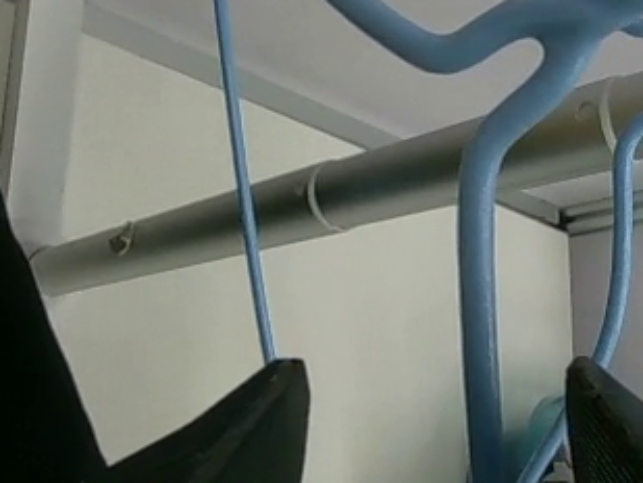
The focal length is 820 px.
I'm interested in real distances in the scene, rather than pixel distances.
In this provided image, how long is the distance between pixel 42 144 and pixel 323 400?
0.260m

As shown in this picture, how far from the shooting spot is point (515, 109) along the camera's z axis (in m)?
0.086

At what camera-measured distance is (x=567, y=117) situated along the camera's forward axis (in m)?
0.189

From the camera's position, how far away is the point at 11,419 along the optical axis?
0.167m

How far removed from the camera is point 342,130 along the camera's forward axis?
0.663 metres

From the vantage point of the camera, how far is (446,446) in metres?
0.676

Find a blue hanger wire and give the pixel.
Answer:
[481, 398]

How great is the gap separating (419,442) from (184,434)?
0.570 meters

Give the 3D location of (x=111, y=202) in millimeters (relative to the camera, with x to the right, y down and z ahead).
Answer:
(-123, -22, 502)

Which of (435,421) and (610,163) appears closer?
(610,163)

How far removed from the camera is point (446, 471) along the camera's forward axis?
2.200ft

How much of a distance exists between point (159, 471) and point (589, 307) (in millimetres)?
853

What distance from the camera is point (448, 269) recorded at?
72.1 centimetres

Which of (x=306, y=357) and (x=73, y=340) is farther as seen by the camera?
(x=306, y=357)

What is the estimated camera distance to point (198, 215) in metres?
0.304

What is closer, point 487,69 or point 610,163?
point 610,163

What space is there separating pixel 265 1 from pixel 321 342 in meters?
0.239

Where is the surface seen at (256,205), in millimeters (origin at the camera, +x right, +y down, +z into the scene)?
(-21, -12, 275)
